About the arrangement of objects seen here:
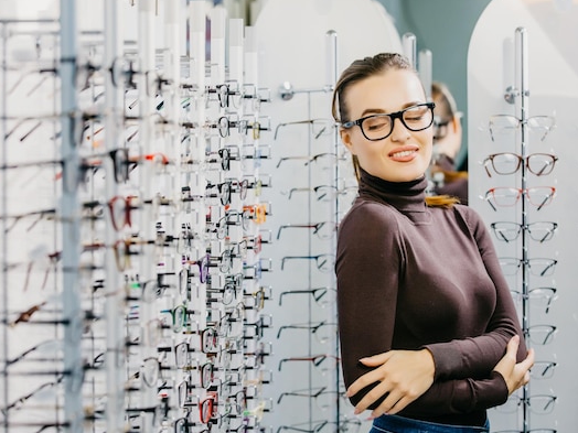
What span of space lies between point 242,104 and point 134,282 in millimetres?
1468

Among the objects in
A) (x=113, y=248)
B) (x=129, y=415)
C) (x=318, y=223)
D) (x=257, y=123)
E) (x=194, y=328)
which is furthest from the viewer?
(x=318, y=223)

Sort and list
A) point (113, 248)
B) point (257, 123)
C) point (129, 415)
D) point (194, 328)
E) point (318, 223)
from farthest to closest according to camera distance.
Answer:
1. point (318, 223)
2. point (257, 123)
3. point (194, 328)
4. point (129, 415)
5. point (113, 248)

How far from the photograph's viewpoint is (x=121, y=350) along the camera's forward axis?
2.03 metres

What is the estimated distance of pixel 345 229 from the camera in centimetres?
196

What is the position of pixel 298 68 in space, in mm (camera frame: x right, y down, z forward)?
(41, -644, 4312)

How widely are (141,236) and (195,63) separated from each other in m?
0.88

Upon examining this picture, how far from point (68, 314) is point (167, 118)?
734 millimetres

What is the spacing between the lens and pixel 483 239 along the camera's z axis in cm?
226

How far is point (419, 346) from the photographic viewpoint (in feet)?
6.58

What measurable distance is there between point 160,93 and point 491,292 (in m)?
0.91

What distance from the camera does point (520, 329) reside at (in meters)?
2.26

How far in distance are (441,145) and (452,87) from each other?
0.43 metres

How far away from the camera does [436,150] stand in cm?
561

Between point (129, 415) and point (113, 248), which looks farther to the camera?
point (129, 415)

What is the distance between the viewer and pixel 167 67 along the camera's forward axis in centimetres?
244

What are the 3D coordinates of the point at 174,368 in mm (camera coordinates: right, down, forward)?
(-285, 380, 2472)

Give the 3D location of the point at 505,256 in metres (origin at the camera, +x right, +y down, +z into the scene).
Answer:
(0.95, 0.17, 4.32)

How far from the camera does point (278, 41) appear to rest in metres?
4.30

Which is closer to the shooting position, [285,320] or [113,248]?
[113,248]

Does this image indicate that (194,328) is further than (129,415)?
Yes

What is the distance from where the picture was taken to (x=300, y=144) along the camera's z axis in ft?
14.1

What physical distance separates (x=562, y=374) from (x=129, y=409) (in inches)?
106
